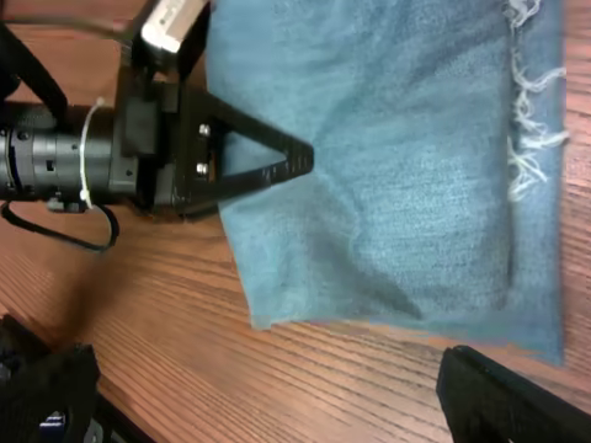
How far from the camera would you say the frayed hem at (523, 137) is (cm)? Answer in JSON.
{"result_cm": 21.4}
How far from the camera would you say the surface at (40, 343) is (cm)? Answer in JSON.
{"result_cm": 44.1}
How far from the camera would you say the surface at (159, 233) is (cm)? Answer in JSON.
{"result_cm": 34.9}
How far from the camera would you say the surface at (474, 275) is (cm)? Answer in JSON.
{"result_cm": 21.2}
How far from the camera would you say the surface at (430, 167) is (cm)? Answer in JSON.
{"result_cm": 21.4}
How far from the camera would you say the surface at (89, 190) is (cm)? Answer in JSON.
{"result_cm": 20.5}
